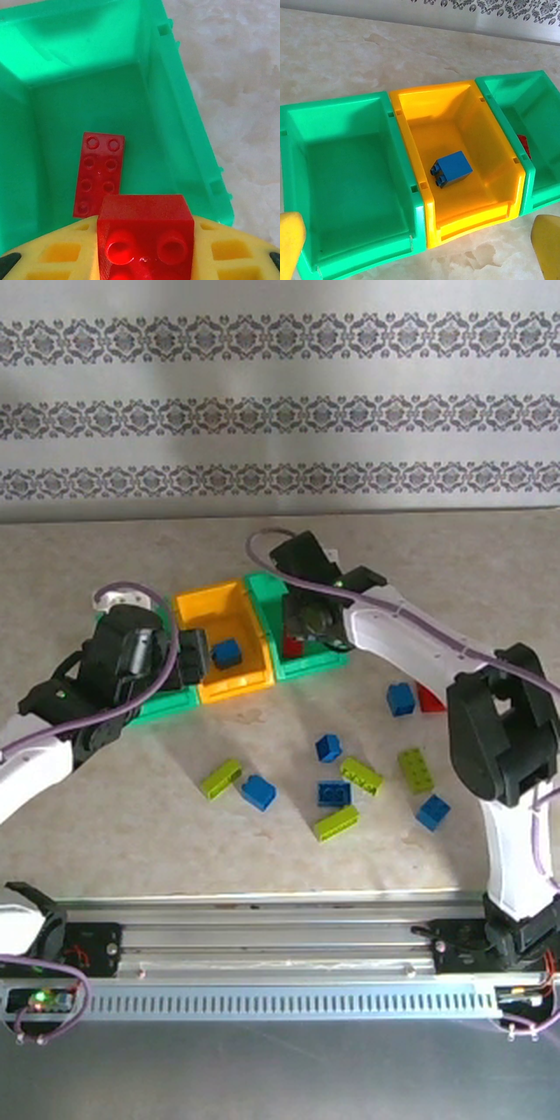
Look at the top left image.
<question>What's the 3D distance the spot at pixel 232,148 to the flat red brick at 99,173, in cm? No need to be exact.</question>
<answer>The distance from the spot at pixel 232,148 to the flat red brick at 99,173 is 11 cm.</answer>
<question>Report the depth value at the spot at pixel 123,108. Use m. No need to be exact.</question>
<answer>In camera coordinates, the spot at pixel 123,108 has a depth of 0.20 m.</answer>
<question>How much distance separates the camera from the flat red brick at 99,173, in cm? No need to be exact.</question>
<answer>The distance from the camera to the flat red brick at 99,173 is 17 cm.</answer>
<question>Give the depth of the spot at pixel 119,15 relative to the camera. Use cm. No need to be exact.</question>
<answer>The spot at pixel 119,15 has a depth from the camera of 14 cm.</answer>
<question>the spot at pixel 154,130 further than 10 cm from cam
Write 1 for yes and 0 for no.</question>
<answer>1</answer>
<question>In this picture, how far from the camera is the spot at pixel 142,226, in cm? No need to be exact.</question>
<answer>From where the picture was taken, the spot at pixel 142,226 is about 7 cm away.</answer>
